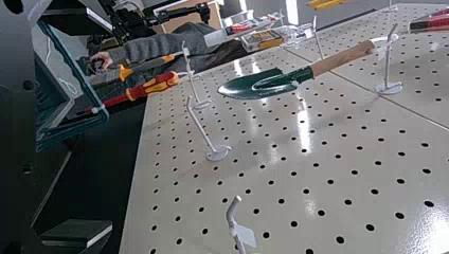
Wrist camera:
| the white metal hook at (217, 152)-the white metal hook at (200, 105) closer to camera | The white metal hook at (217, 152) |
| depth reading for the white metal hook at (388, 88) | 13.8 in |
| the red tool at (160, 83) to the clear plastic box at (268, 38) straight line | 8.6 in |
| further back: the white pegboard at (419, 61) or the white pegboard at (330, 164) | The white pegboard at (419, 61) |
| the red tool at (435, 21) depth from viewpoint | 12.8 in |
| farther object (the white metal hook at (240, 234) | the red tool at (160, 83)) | The red tool |
